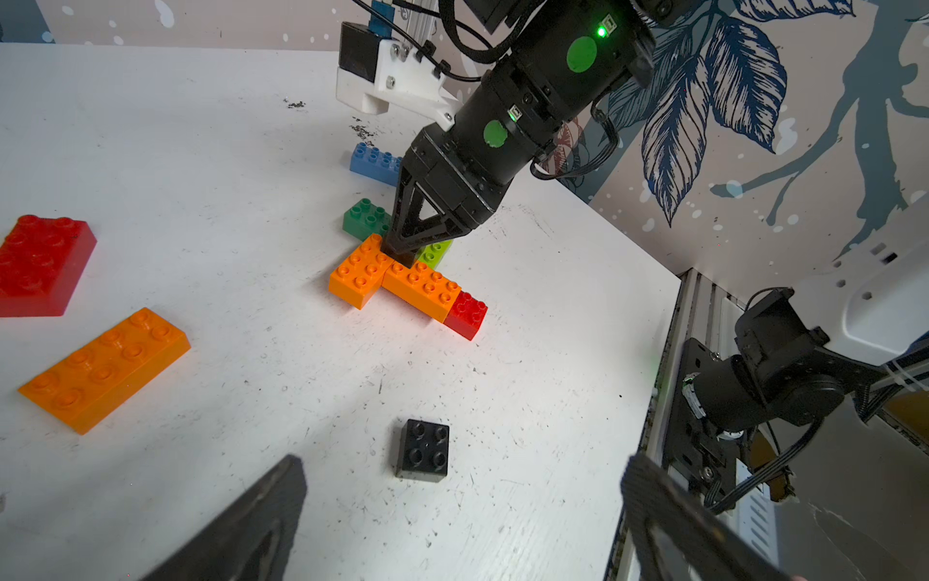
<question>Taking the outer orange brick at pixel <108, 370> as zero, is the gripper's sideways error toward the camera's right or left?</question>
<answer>Right.</answer>
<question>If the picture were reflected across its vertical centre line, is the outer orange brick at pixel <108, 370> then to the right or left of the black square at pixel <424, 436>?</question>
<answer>Right.</answer>
